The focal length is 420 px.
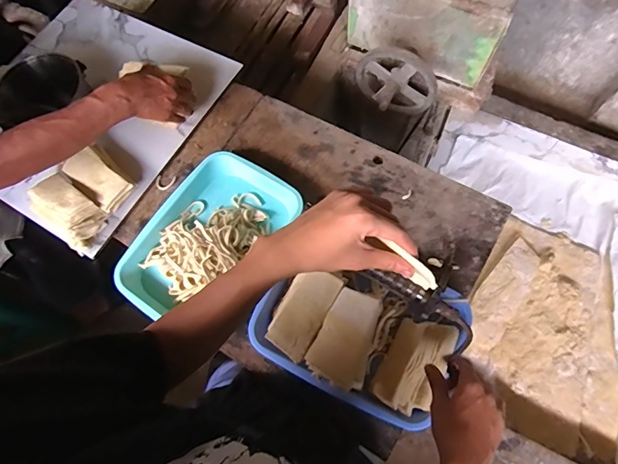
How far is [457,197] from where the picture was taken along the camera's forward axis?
2.471 ft

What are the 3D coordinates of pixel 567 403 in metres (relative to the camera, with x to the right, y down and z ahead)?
(0.822, 0.544, 1.331)

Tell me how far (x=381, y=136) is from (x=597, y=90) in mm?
1105

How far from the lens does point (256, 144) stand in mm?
823

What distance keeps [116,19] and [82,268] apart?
0.78 meters

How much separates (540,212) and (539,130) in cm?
30.8

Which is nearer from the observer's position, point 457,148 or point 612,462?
point 612,462

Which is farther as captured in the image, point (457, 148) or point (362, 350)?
point (457, 148)

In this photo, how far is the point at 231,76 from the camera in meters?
0.87

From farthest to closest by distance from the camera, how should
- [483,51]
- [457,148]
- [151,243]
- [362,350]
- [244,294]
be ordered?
1. [457,148]
2. [483,51]
3. [151,243]
4. [362,350]
5. [244,294]

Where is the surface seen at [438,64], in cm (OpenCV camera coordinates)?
(31.5, -40.7, 102.1)

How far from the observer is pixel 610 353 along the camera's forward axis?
1.39 meters

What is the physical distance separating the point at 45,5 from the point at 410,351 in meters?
1.15

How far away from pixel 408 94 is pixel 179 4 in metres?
0.82

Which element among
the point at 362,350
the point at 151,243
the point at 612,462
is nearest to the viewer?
the point at 362,350

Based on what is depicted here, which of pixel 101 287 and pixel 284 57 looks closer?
pixel 284 57

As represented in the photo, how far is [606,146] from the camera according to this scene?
1462 mm

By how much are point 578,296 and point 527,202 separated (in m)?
0.39

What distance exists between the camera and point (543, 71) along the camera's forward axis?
1.77 metres

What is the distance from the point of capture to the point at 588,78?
1705mm

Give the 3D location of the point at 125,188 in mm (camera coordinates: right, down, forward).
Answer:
(-327, -77, 747)

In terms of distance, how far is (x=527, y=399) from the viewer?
52.65 inches

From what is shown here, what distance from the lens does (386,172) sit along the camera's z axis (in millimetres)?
780
